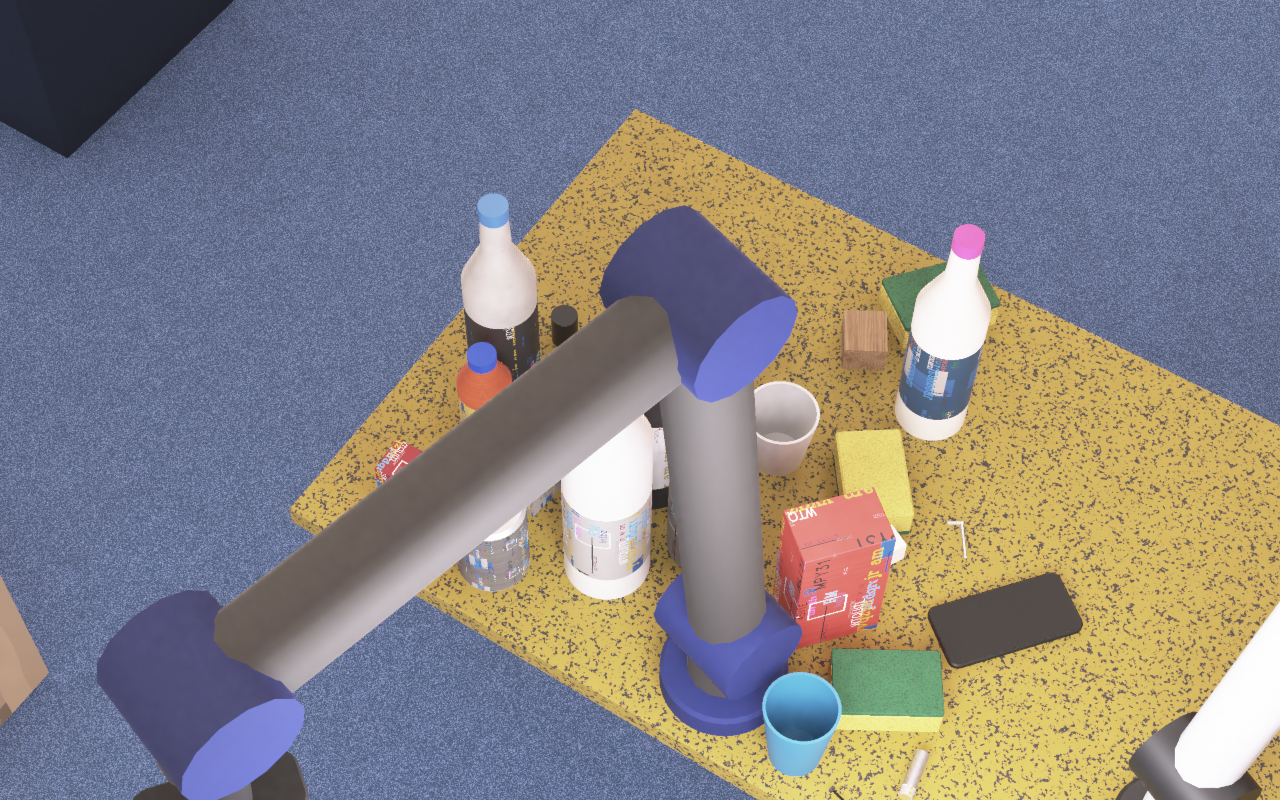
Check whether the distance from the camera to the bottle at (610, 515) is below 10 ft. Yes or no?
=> yes
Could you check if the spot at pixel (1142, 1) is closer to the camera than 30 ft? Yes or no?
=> yes
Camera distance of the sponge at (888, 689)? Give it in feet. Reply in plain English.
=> I'd estimate 6.6 ft.
